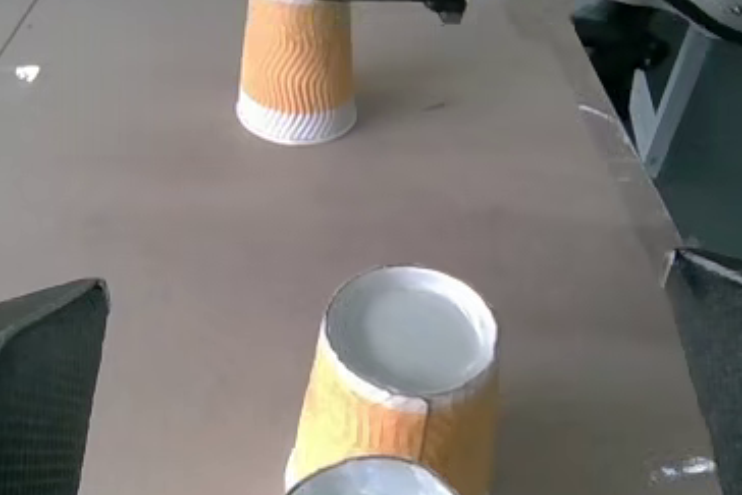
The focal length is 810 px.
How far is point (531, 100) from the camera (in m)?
0.49
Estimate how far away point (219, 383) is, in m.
0.32
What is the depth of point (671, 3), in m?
0.34
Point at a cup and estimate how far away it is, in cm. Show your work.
Pixel: (298, 80)
Edges: (244, 55), (351, 66)
Size in the image = sqrt((351 - 244)^2 + (66 - 55)^2) = 108 px
True size ≈ 5.7 cm
Distance = focal length * true size / size in the image = 810 * 5.7 / 108 = 42.8 cm
